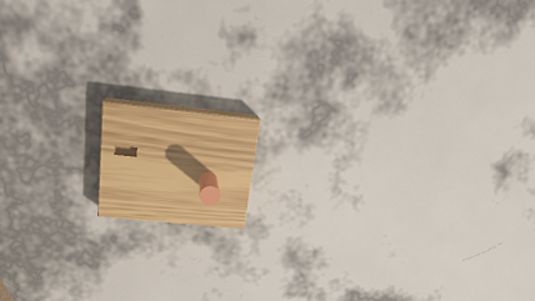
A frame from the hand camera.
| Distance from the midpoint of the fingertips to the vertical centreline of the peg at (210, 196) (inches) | 0.5 |
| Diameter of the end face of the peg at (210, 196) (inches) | 0.3 |
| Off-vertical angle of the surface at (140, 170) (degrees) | 90 |
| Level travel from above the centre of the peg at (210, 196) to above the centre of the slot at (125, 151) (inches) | 1.5 |
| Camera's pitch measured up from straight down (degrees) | 17 |
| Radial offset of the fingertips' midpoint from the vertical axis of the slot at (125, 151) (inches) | 1.7 |
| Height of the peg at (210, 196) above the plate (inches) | 0.8 |
